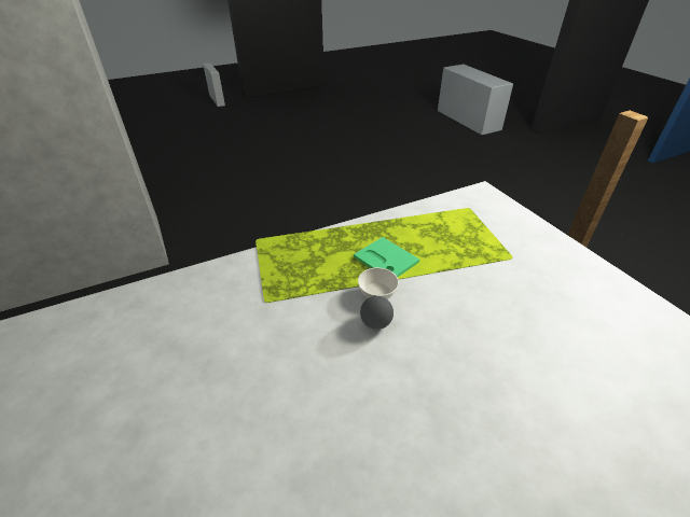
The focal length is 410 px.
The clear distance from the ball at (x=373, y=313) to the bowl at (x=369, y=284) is 7 millimeters.
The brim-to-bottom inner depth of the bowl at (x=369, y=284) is 32 millimeters.
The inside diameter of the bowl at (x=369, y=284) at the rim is 83 millimeters.
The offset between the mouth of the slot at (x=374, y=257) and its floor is 5 millimeters.
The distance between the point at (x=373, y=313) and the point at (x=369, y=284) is 136 millimeters.
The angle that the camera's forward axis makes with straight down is 50°.
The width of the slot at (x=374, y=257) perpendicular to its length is 32 millimeters.
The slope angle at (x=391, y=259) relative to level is 1°.
